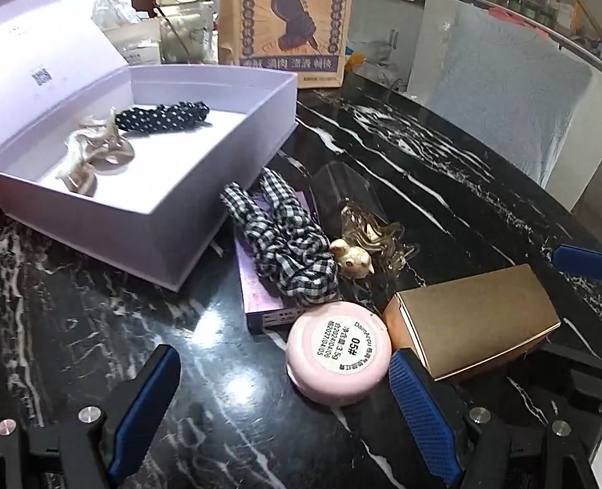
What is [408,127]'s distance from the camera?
13.51 inches

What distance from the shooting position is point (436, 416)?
7.2 cm

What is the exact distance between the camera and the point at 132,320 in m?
0.157

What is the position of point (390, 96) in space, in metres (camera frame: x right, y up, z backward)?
(0.131, 0.216, -0.415)

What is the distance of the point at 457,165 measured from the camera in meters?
0.299

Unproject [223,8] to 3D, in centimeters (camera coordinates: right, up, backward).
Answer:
(-9.0, 29.9, -30.9)

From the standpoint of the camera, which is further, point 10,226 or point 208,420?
point 10,226

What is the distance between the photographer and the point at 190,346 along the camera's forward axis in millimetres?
152

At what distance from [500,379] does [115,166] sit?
0.340 meters

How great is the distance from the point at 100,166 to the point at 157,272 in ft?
0.529

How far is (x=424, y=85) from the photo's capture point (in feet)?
5.101

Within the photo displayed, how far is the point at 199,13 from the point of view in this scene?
40.9cm

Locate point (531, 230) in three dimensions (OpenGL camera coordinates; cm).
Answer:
(21.9, 1.7, -24.4)

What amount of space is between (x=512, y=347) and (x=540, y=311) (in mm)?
35

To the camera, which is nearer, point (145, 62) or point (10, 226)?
point (10, 226)

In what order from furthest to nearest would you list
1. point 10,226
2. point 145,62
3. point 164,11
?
point 164,11 > point 145,62 > point 10,226

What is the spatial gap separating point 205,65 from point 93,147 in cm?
14.6

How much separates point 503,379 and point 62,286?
0.930 feet

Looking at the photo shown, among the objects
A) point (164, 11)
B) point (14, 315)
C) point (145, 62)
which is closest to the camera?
point (14, 315)

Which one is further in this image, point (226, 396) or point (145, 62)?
point (145, 62)

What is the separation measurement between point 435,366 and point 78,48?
438 millimetres

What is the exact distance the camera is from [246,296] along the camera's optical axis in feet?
0.512

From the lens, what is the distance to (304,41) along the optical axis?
0.340 meters
